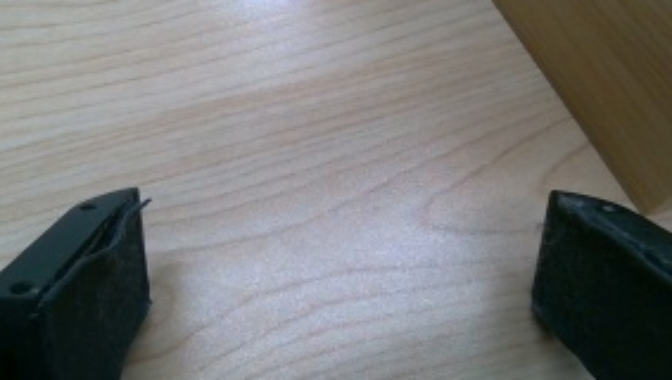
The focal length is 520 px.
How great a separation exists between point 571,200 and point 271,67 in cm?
7.8

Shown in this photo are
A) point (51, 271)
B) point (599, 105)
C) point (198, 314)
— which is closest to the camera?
point (51, 271)

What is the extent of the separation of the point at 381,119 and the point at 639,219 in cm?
6.1

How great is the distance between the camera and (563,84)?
12.9 cm

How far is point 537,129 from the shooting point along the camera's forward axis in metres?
0.127

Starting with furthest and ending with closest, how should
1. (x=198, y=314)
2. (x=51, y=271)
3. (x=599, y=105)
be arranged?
(x=599, y=105) > (x=198, y=314) > (x=51, y=271)

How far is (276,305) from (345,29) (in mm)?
78

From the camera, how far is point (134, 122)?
0.120 m

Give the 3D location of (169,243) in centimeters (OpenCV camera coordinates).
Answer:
(-3.5, 1.1, 10.5)

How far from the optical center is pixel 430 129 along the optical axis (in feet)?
0.410

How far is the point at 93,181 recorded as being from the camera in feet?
0.365

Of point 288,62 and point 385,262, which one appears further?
point 288,62

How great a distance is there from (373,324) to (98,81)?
0.089 metres

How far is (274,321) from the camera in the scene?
9.9 centimetres

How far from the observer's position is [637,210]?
4.61 inches

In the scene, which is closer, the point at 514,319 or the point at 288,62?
the point at 514,319

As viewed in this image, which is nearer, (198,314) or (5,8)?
(198,314)

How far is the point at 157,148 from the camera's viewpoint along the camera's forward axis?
0.117 metres

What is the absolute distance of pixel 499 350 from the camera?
0.099m

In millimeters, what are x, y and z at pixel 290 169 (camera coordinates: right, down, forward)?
(-10, -4, 117)

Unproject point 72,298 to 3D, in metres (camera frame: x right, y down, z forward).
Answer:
(-0.034, 0.014, 0.062)

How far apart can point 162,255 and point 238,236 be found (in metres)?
0.016

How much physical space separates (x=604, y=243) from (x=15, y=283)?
7.9cm
